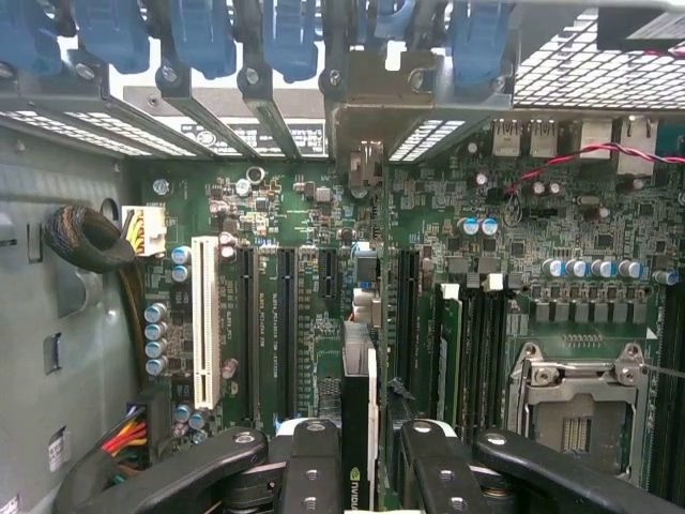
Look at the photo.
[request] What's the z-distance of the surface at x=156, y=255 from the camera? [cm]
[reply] roughly 21.2 centimeters
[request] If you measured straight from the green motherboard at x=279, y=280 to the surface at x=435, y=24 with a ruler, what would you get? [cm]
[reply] roughly 14.6 centimeters
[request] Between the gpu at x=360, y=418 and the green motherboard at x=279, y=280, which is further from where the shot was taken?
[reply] the green motherboard
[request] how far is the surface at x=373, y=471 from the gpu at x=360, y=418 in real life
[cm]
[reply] roughly 1.7 centimeters
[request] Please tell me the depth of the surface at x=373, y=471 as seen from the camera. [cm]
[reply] roughly 12.2 centimeters
